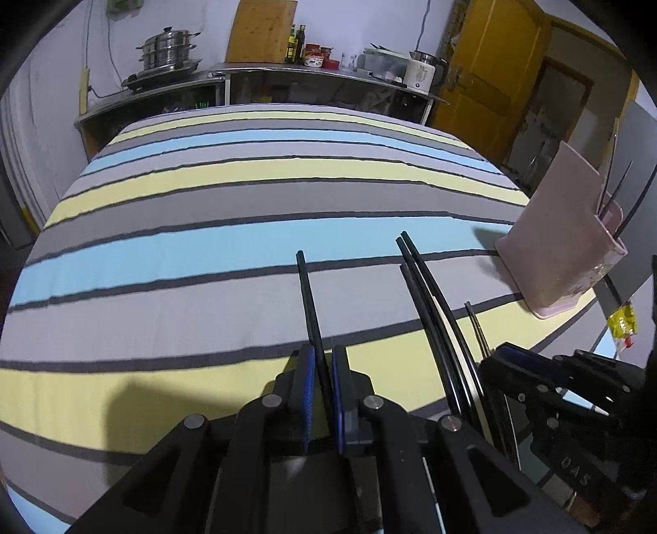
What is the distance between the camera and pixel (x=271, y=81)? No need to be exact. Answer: It's roughly 100 cm from the lens.
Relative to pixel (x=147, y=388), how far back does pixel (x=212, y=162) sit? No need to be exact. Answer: Depth difference is 13 cm.
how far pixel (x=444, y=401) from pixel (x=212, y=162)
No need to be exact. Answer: They're about 29 cm apart.
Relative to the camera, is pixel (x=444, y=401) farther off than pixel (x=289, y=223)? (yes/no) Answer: No.
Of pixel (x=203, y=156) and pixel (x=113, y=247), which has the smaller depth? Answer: pixel (x=113, y=247)
